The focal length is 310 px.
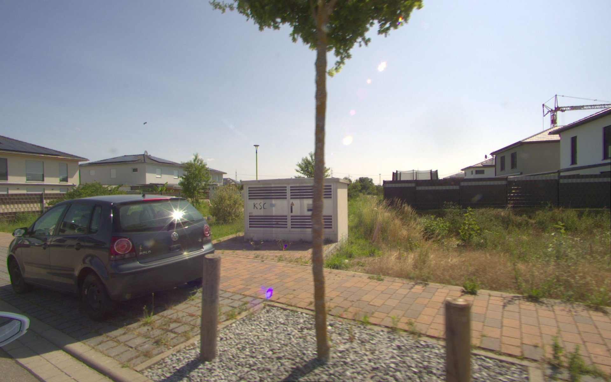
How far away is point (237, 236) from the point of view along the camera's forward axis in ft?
32.3

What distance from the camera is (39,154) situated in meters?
32.7

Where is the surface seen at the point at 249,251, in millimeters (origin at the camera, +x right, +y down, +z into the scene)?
(-1408, 1299, 7733)

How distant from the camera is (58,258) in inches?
160

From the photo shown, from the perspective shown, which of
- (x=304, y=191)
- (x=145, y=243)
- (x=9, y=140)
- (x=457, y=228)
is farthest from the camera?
(x=9, y=140)

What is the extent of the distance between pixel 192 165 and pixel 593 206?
85.8ft

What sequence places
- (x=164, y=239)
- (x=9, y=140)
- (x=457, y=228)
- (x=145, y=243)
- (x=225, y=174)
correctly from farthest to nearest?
1. (x=225, y=174)
2. (x=9, y=140)
3. (x=457, y=228)
4. (x=164, y=239)
5. (x=145, y=243)

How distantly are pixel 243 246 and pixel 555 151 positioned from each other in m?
37.2

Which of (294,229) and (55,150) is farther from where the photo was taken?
(55,150)

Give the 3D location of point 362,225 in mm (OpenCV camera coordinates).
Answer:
(2167, 1033, 11887)

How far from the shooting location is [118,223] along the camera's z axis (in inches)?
146

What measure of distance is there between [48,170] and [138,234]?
3996cm

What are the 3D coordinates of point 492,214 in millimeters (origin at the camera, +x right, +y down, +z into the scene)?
(9874, 897, 16503)

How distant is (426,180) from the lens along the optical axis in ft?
64.9

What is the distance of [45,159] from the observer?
3369 centimetres

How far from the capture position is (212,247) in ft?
15.2

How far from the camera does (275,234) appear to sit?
29.4 ft

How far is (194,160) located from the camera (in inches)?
983

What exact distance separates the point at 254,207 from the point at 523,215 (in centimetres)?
1561

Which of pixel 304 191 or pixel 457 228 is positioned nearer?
pixel 304 191

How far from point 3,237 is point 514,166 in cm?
4446

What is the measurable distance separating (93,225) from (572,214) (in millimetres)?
19719

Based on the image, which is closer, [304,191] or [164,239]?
[164,239]
